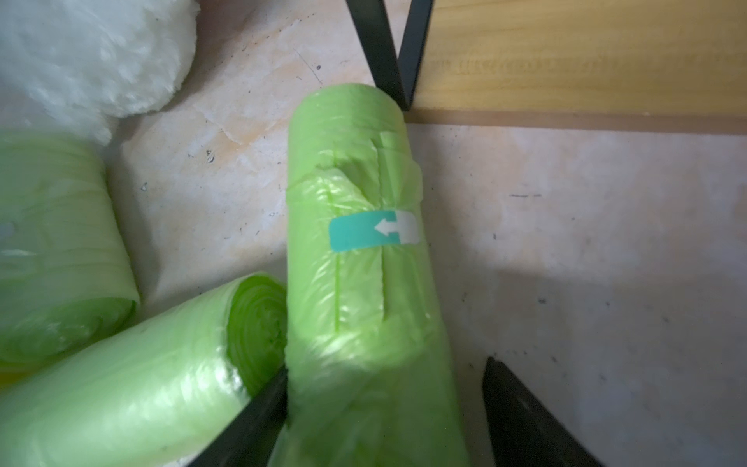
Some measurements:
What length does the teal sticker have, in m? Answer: 0.03
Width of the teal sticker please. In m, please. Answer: 0.01
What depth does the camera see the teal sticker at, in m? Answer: 0.08
